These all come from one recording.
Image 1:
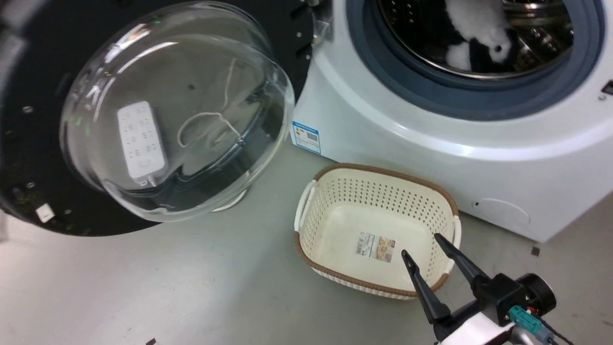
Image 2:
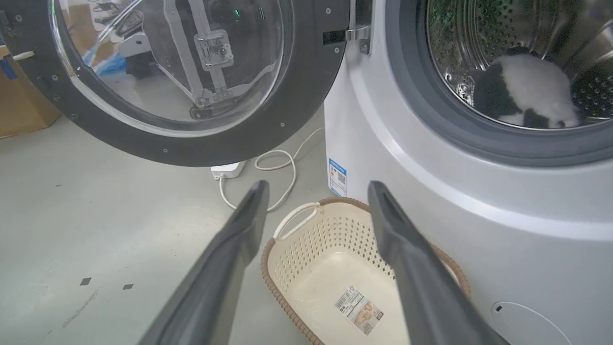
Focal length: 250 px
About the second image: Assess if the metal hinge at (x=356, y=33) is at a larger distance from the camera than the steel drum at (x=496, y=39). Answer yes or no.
No
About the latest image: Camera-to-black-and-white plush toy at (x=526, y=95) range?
41.0cm
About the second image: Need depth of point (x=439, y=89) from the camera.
39.8cm
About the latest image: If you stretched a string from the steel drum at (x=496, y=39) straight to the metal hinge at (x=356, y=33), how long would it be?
34.4cm
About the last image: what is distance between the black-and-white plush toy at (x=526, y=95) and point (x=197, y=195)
86.3cm
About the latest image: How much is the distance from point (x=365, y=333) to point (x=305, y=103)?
43.4cm
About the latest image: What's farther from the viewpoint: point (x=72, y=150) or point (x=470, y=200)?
Point (x=72, y=150)
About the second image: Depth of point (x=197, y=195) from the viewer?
81.0cm
